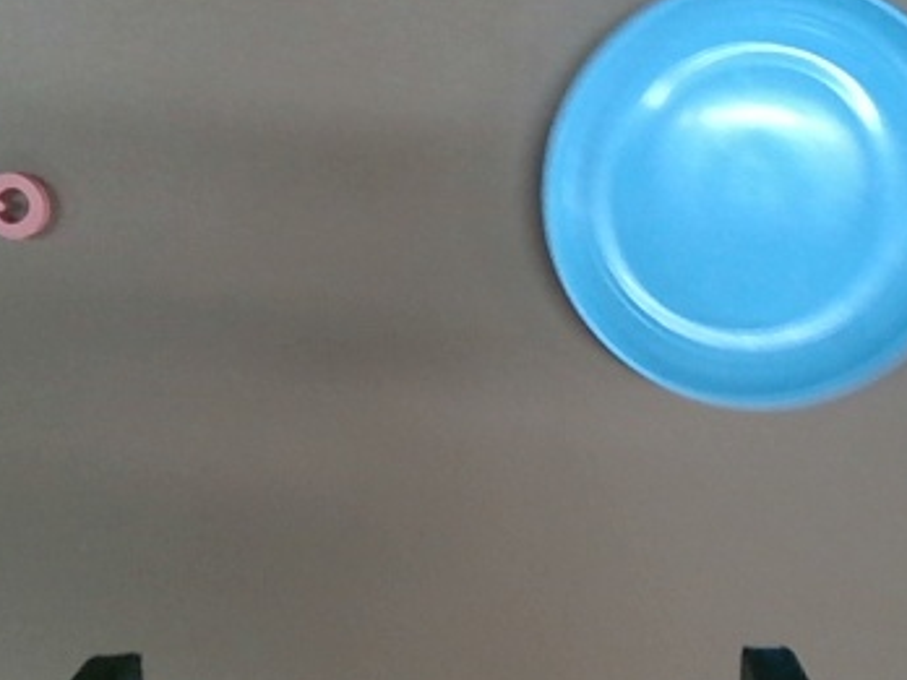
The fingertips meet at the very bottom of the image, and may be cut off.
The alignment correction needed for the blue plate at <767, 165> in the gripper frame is 13.5 cm to the right and 8.7 cm up.
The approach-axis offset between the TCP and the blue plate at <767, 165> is 31.9 cm.
